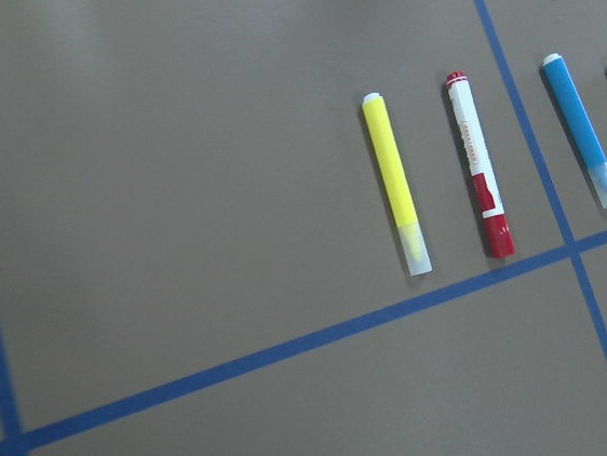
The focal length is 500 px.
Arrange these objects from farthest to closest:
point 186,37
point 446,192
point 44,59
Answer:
point 446,192 > point 186,37 > point 44,59

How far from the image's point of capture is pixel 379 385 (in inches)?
12.38

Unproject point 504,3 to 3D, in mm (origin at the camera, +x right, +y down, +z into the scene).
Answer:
(156, -174, 392)

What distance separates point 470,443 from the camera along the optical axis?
1.059 ft

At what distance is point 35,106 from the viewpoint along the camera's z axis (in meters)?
0.291

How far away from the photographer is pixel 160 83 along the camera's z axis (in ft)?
1.024

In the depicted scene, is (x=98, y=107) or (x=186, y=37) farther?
(x=186, y=37)

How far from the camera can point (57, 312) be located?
276 mm

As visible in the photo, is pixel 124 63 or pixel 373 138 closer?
pixel 124 63

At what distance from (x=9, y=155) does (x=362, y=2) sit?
9.94 inches

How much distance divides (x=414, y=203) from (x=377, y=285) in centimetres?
6.3

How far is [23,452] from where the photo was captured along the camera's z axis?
0.853 ft

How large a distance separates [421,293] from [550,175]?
140 millimetres

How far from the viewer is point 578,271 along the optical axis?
1.204ft

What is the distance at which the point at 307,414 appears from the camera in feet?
0.986

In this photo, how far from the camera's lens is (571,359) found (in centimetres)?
35.3

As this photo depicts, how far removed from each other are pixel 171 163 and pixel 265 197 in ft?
0.199

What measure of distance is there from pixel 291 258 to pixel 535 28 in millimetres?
271

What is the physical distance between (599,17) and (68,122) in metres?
0.415

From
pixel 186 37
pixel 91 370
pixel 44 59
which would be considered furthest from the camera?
pixel 186 37

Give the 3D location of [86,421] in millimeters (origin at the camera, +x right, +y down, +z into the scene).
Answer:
(-118, 105, 269)

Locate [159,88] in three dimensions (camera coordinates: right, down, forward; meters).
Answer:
(-0.089, -0.087, 0.312)
